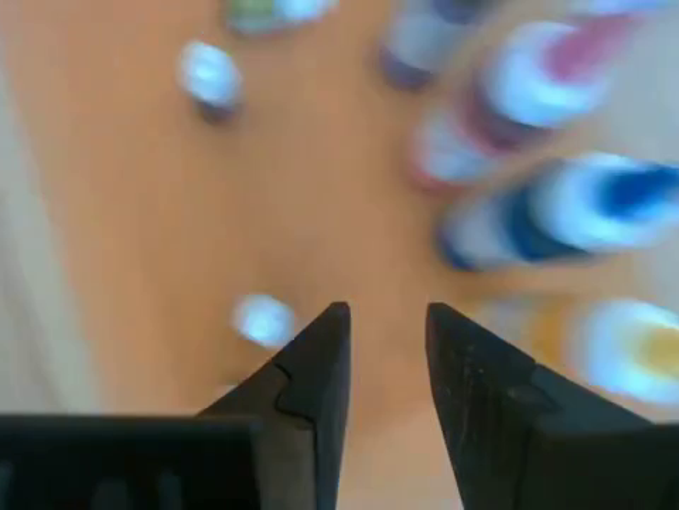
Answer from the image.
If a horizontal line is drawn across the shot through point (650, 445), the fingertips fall above it.
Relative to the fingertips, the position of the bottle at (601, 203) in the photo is higher.
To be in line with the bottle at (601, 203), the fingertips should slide 6 centimeters to the right.
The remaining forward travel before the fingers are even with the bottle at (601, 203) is 3 centimeters.
